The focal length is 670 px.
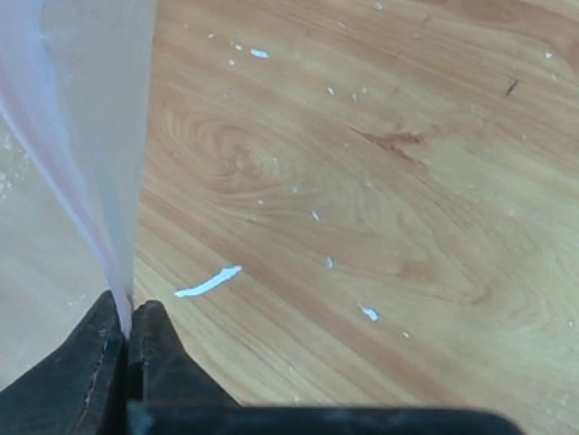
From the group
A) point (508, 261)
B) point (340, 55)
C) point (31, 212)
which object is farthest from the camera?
point (31, 212)

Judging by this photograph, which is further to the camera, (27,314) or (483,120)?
(27,314)

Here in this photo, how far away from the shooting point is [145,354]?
0.101 metres

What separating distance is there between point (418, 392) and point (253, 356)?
0.067 m

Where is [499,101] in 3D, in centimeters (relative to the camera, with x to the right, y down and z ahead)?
(7.9, -4.5, 27.9)

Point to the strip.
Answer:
(34, 125)

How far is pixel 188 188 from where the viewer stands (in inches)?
12.09

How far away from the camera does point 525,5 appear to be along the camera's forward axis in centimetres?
28.2

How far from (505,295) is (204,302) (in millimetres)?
121

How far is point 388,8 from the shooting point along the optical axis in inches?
11.64

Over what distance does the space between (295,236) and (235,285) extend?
0.111ft

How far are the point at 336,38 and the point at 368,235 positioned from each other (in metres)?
0.087

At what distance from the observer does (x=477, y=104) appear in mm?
281

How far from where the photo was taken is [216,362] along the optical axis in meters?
0.292

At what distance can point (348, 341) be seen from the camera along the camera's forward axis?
280 mm

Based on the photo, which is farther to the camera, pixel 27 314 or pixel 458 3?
pixel 27 314

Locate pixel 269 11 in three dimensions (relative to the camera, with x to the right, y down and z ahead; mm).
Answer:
(-10, -94, 309)

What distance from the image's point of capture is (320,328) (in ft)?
0.930
